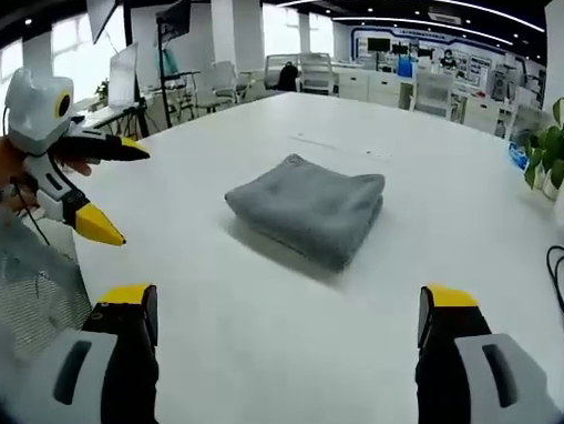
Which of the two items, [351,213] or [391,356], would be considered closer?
[391,356]

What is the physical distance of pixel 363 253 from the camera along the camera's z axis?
0.281m

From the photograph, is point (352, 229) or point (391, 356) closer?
point (391, 356)

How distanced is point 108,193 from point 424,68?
3396 millimetres

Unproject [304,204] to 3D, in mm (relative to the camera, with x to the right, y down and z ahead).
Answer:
(28, -9, 301)

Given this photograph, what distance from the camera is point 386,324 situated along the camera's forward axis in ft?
0.663

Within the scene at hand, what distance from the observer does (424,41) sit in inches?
175.10

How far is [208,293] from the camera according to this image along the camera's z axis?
0.245 meters

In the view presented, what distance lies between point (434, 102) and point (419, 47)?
158.37 inches

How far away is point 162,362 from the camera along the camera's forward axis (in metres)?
0.174

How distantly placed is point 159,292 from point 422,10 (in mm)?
7279

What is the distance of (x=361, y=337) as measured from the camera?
0.195 meters

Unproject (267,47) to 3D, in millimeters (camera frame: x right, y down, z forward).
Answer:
(-362, -4030, 4763)

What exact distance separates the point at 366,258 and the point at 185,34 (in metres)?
5.301

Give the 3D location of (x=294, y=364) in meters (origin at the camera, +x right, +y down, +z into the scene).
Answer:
(0.011, 0.139, 0.181)

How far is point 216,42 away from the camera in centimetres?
370.0

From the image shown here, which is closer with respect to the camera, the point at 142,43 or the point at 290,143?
the point at 290,143

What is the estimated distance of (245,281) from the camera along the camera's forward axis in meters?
0.259

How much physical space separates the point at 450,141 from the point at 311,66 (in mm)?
2573

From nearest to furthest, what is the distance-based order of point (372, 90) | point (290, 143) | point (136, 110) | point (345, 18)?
point (290, 143) < point (136, 110) < point (372, 90) < point (345, 18)

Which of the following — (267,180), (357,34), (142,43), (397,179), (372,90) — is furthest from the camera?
(357,34)

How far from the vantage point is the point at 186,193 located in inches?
16.03

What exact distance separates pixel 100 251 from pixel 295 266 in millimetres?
302
